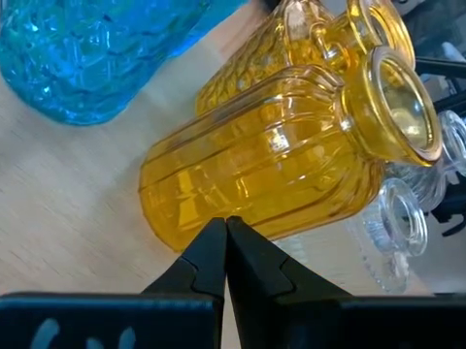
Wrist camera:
[request] What's the yellow vase seen at x=273, y=161's width? Give it in mm. Reply in plain English.
[reply] The yellow vase seen at x=273, y=161 has a width of 54 mm.
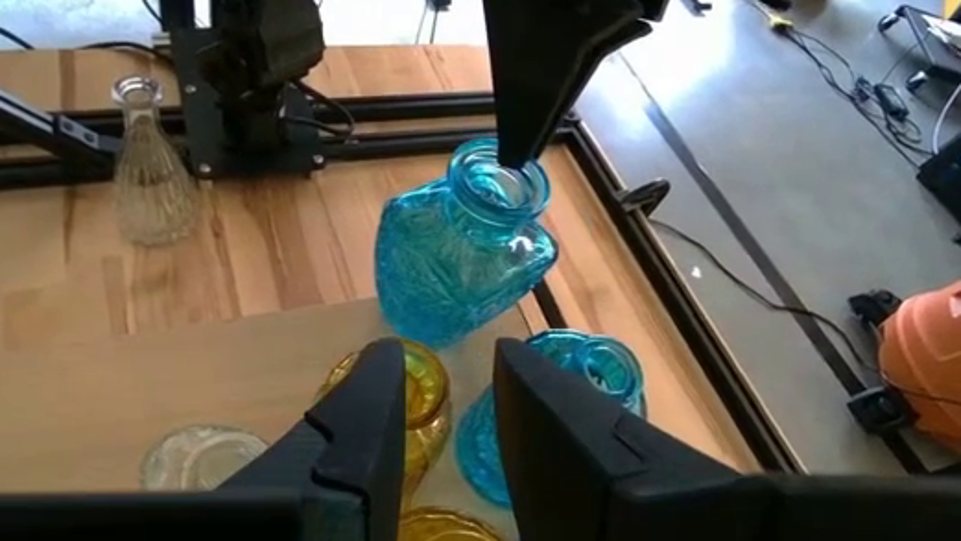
[request] What's the blue vase seen at x=465, y=252's width? Give it in mm. Reply in plain English.
[reply] The blue vase seen at x=465, y=252 has a width of 72 mm.
